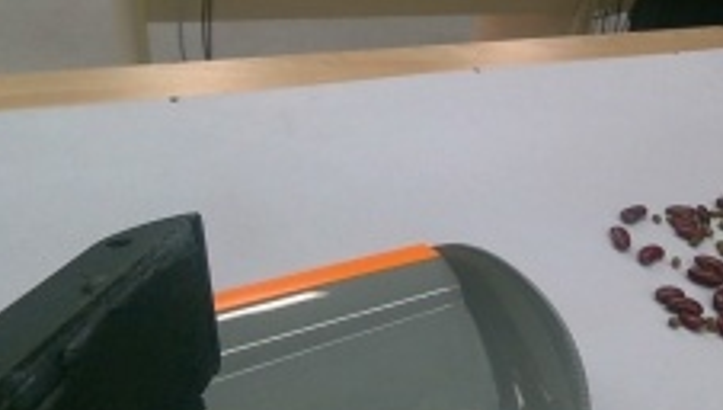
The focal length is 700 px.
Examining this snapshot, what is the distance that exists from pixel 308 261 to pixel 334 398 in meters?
0.08

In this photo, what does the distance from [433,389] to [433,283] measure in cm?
5.2

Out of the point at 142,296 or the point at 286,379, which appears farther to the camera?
the point at 286,379

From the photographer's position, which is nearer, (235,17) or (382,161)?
(382,161)

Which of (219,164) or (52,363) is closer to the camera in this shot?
(52,363)

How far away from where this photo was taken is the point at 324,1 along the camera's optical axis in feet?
5.38

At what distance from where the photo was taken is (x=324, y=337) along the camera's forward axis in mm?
243

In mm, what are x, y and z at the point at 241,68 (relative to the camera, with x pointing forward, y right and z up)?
(513, -81, 95)

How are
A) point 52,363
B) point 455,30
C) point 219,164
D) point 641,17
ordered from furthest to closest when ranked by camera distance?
point 455,30 → point 641,17 → point 219,164 → point 52,363

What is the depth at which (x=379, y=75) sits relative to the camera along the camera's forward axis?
51.8cm

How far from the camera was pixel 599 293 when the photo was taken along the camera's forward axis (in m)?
0.28

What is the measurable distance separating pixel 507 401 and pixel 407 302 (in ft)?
0.19

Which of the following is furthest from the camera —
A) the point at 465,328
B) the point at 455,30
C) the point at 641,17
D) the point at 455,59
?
the point at 455,30

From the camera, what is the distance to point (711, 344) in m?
0.25

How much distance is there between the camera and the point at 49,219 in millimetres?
304

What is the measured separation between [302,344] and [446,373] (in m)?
0.05

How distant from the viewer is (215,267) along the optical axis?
281 millimetres

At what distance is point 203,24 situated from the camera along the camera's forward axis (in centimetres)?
158.6

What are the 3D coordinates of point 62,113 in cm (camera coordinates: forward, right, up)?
(38.8, -15.0, 4.6)

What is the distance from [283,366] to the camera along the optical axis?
23.1 centimetres

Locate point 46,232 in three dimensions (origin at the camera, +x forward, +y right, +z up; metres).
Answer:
(0.297, -0.121, -0.011)

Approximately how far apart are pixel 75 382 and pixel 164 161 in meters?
0.29

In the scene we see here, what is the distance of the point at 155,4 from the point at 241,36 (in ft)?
0.60
